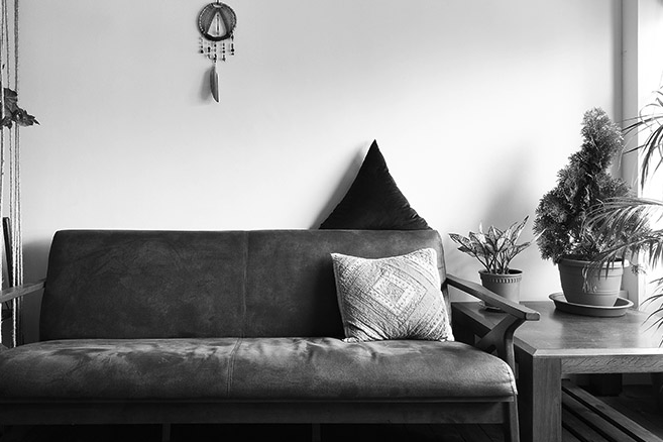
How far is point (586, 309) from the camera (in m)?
2.32
